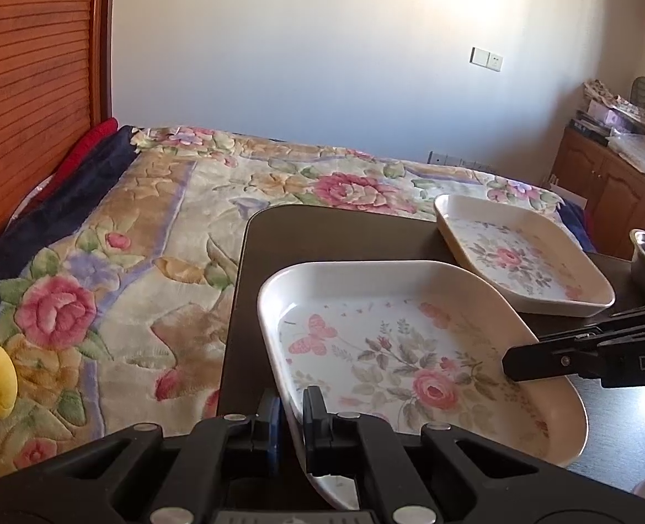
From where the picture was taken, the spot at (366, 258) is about 282 millimetres away.
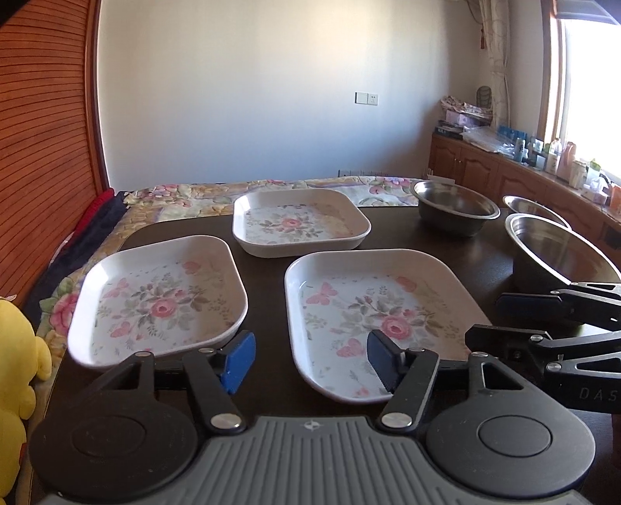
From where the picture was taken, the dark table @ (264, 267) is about 265 millimetres away.
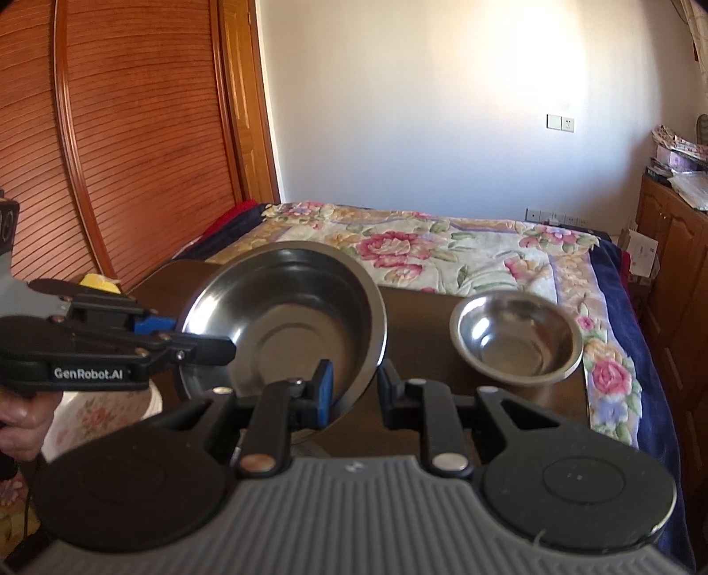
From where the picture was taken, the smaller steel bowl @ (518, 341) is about 306 millimetres away.
